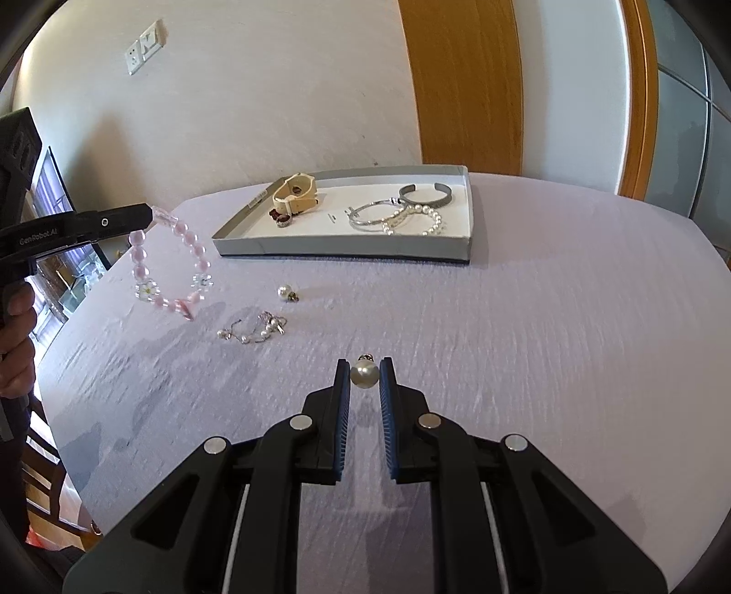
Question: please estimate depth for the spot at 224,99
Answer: Around 411 mm.

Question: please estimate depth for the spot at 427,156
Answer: Around 402 mm.

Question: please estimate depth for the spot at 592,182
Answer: Around 324 mm.

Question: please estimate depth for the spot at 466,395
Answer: Around 155 mm.

